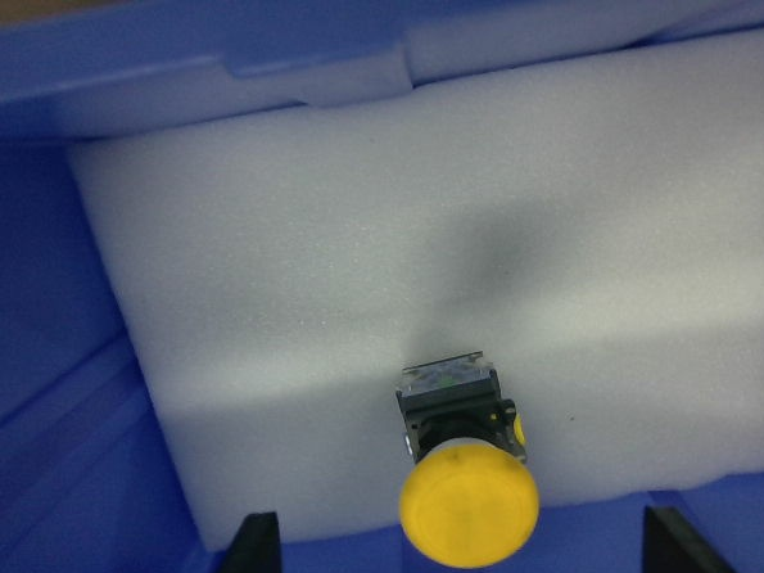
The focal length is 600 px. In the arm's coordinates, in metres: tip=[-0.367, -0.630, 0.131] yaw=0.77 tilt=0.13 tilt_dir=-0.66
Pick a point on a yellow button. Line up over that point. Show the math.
Yellow button: pixel (469, 500)
Going straight down, the gripper lands at: (452, 490)
Error right in the picture ≈ 0.005 m
Error up in the picture ≈ -0.003 m
Picture right, in the arm's axes = (cos(yaw), sin(yaw)) = (cos(0.77), sin(0.77)) = (0.718, 0.696)
Picture up, in the arm's axes = (-sin(yaw), cos(yaw)) = (-0.696, 0.718)
Move = error right · picture right + error up · picture up = 0.005 · (0.718, 0.696) + (-0.003) · (-0.696, 0.718) = (0.006, 0.001) m
Goal = tip + move = (-0.367, -0.630) + (0.006, 0.001) = (-0.361, -0.629) m
Distance to move = √(0.006² + 0.001²) = 0.006 m
Lined up before moving (within 0.02 m)? 0.006 < 0.02, so yes
